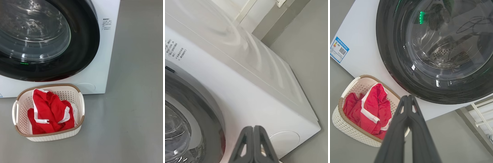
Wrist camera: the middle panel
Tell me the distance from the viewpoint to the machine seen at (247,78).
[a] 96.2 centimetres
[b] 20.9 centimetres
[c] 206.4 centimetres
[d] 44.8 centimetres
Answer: d
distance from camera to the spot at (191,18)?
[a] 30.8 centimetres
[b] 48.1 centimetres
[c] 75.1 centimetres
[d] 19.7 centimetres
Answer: b
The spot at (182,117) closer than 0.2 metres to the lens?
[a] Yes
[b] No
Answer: b
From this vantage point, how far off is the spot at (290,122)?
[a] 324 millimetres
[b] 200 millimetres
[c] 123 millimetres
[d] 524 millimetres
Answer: d
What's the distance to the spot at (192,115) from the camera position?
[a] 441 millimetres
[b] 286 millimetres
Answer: a
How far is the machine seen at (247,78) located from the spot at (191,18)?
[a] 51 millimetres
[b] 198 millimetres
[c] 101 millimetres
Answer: b
